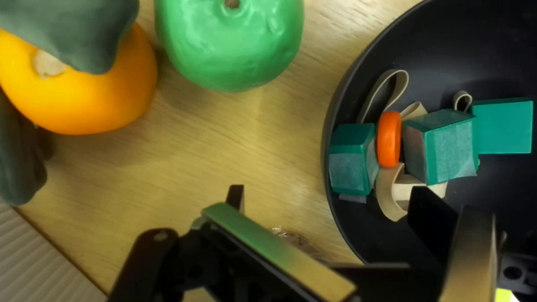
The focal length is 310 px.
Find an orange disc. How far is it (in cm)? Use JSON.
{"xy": [388, 134], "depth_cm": 19.1}
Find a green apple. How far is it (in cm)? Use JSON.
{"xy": [230, 39], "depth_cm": 13.7}
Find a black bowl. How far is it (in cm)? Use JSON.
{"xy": [461, 42], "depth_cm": 20.1}
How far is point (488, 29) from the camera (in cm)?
18.9
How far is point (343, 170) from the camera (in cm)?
18.7
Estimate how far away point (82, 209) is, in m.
0.218
